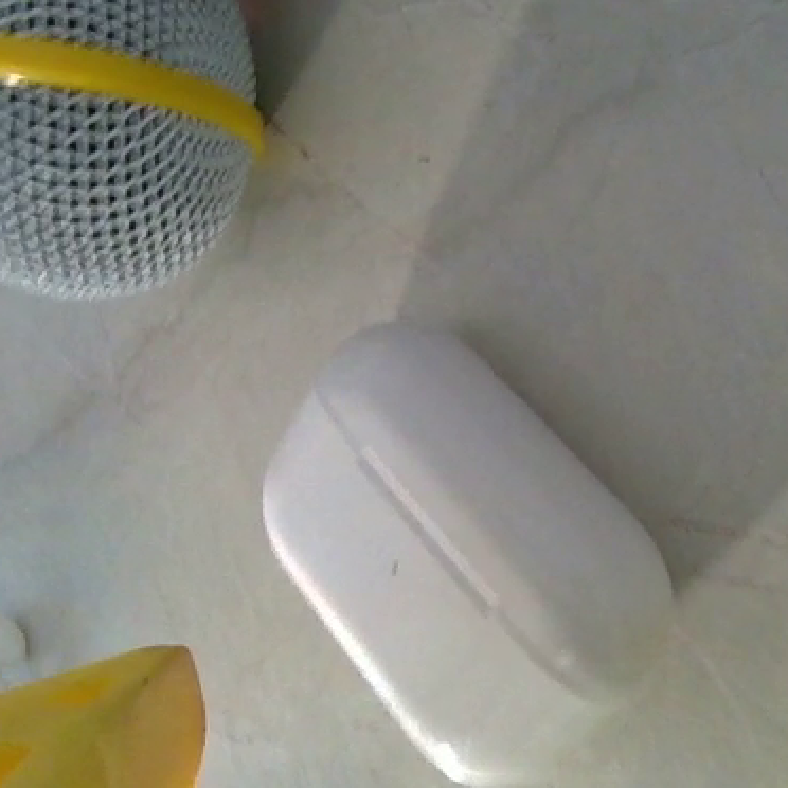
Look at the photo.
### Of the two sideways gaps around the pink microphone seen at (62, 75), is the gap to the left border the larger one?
no

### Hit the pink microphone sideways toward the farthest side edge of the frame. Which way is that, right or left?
right

